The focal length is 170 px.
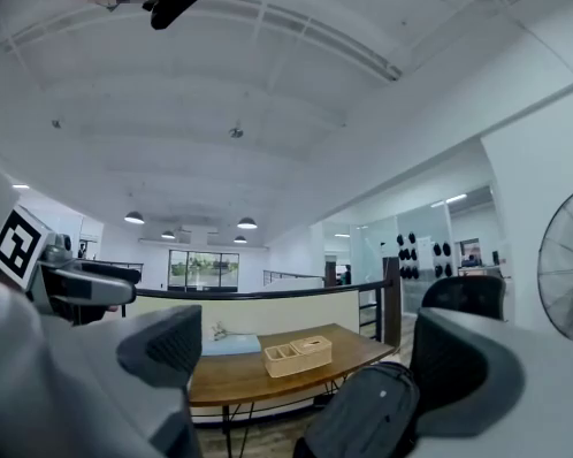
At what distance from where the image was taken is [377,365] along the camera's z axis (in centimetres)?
55.5

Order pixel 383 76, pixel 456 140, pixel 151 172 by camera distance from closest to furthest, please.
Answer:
pixel 456 140 → pixel 383 76 → pixel 151 172

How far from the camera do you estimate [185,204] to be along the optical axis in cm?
573.7

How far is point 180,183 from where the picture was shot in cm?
449.1

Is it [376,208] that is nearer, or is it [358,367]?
[358,367]

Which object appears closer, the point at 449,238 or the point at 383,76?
the point at 383,76

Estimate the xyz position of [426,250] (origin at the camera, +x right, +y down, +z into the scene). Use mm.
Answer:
(2812, 458, 2852)

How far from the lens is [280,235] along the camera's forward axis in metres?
5.608

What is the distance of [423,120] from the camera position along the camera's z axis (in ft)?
4.109

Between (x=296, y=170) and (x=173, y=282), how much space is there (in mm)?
6327

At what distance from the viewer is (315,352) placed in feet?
2.315

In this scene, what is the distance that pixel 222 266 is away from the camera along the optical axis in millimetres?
6786

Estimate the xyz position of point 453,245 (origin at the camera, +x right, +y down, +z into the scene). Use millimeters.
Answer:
(3012, 334, 2313)

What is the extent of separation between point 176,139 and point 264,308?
362.4 centimetres

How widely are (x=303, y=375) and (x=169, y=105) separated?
3717 millimetres

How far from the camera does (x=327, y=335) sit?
1.073m

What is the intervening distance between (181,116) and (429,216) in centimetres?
510.0

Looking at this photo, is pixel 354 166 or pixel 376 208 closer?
pixel 354 166

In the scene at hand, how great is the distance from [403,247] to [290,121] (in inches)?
139.85

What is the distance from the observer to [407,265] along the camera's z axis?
10.663ft

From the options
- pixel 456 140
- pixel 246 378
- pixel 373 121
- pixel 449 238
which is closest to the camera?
pixel 246 378

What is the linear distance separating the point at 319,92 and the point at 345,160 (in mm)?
1138

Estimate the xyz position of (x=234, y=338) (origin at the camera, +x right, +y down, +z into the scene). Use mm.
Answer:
(-329, 667, 952)
